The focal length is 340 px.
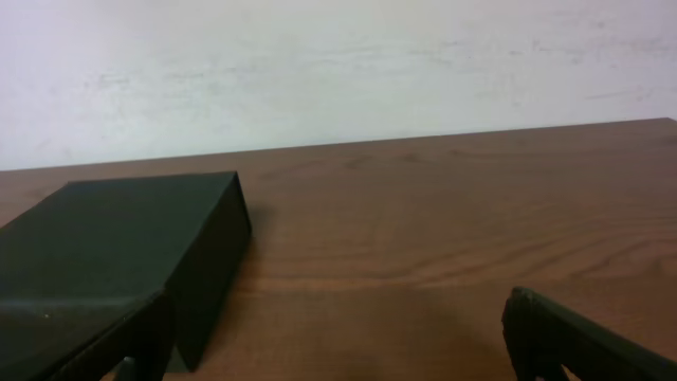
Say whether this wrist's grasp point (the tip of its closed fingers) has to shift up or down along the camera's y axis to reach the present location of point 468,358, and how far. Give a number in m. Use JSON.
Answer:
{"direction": "down", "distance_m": 0.092}

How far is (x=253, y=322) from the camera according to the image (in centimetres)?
30.2

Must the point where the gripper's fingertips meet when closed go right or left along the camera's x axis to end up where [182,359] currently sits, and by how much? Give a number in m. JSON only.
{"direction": "left", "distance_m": 0.114}

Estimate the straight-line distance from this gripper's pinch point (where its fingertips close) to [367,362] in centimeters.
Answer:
19.3

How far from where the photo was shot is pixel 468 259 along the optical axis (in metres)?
0.34

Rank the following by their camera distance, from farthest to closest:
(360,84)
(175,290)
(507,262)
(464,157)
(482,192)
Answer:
(360,84) > (464,157) > (482,192) > (507,262) > (175,290)

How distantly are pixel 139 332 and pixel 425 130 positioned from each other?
0.59 meters

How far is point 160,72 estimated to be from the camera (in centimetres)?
57.8

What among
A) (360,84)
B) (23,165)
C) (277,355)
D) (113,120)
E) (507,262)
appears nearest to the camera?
(277,355)

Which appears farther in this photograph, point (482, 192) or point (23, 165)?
point (23, 165)

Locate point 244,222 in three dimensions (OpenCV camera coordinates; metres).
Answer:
(-0.103, 0.038, 0.390)

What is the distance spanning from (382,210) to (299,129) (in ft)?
0.86

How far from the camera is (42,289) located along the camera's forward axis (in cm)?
24.1

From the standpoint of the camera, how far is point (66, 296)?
0.765ft

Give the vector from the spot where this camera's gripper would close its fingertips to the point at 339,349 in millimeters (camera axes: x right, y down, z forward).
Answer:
(3, 93, 176)

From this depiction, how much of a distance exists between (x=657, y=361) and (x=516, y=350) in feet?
0.10

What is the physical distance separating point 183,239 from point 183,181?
0.357ft

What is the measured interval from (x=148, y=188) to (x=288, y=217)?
0.16 m

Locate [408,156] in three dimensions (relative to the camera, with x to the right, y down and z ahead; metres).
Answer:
(0.119, -0.053, 0.555)

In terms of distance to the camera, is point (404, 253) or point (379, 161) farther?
point (379, 161)

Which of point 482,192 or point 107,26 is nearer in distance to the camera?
point 482,192

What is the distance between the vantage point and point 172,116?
618mm

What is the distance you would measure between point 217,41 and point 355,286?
0.45 m

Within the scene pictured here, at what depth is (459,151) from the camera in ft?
1.81

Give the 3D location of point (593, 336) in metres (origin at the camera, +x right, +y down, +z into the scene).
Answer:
(0.050, 0.028, 0.066)

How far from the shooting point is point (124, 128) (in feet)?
2.07

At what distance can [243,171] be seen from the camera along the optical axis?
0.56 meters
